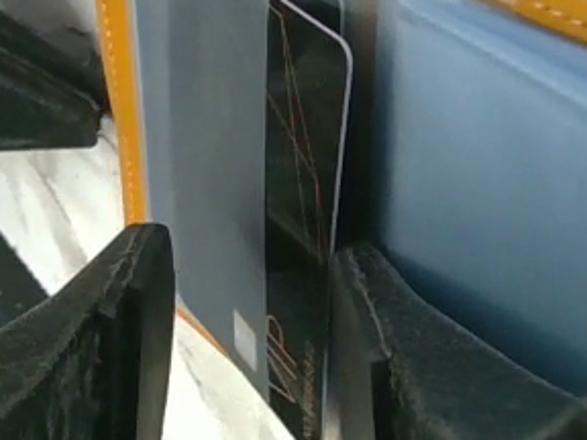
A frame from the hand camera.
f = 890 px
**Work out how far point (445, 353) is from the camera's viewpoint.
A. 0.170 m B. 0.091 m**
B

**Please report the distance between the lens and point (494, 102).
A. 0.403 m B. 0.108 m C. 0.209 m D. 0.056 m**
B

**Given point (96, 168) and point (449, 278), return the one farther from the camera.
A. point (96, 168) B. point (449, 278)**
A

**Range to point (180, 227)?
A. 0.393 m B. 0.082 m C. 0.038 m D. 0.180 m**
D

